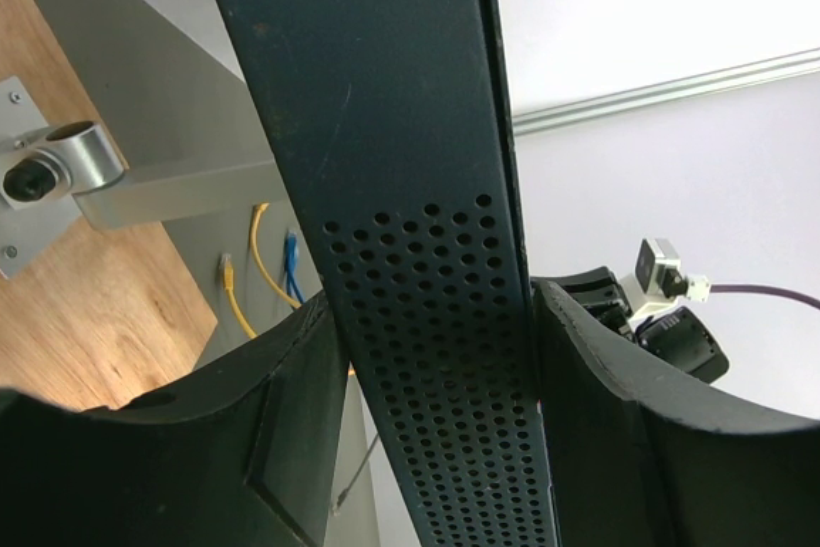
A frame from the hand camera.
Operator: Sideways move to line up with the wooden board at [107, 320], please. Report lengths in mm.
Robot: From here, 246 millimetres left.
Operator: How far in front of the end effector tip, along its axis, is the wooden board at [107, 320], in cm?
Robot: Roughly 12.2 centimetres.
